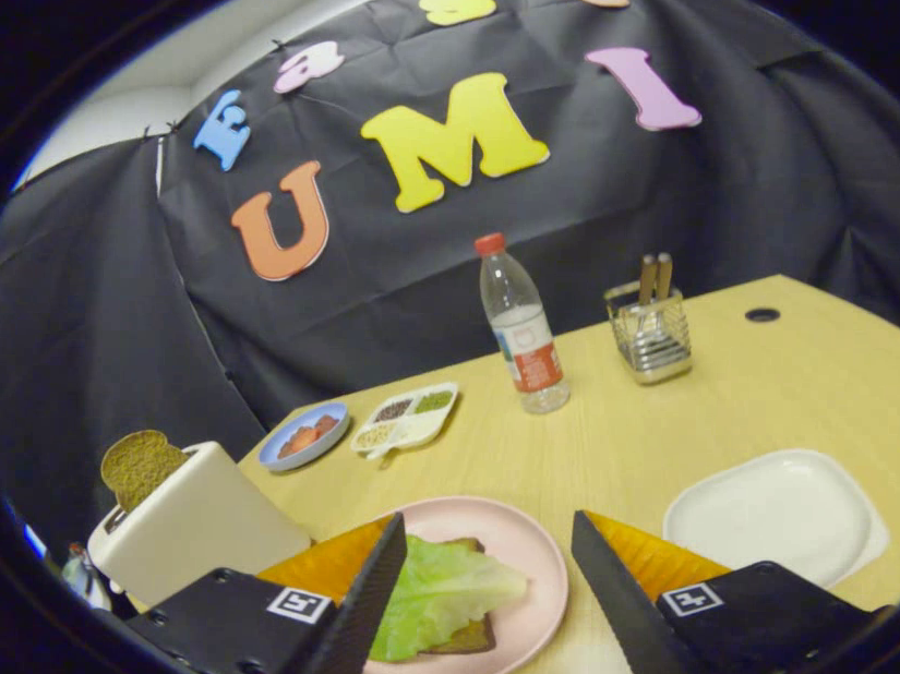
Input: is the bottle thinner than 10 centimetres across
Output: yes
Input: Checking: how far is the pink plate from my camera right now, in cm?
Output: 27.3
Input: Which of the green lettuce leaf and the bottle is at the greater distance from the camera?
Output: bottle
